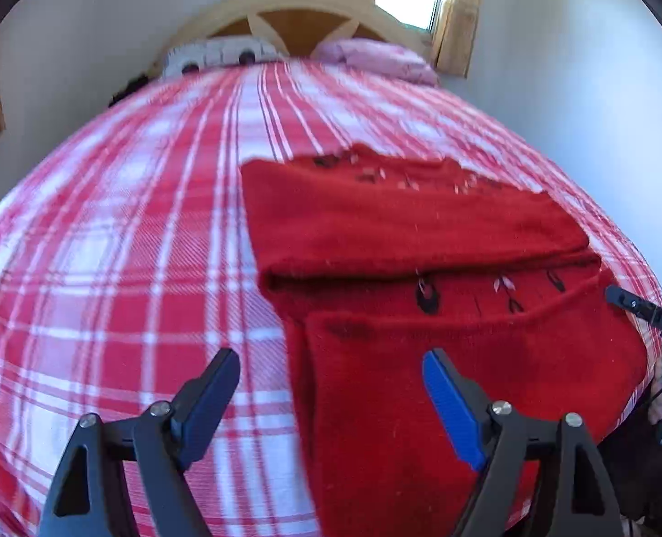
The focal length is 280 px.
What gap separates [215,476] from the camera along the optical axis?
0.322 ft

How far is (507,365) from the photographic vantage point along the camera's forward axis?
152mm

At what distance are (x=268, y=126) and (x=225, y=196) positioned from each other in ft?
0.684

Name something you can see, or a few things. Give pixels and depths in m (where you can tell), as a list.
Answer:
- white patterned cushion (219, 57): 0.926 m
- red knitted sweater (410, 227): 0.217 m
- arched wooden headboard (301, 14)

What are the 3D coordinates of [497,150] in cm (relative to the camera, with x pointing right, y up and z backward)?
(39.3, 28.5, -53.3)

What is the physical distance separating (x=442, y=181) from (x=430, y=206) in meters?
0.092

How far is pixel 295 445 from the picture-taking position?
117 millimetres

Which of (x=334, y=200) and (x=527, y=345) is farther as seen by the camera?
(x=334, y=200)

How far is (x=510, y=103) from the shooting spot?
5.188ft

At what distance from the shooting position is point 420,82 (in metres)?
1.187

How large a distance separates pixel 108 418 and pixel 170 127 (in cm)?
46.2

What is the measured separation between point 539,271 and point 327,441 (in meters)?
0.245

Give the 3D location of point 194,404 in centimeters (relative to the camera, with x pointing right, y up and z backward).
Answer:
(-4.1, -4.0, -6.9)

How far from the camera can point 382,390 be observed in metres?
0.135

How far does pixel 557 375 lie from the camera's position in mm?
147

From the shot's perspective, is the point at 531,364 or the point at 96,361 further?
the point at 531,364

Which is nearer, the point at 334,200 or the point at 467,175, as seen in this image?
the point at 334,200

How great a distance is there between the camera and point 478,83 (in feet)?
5.172
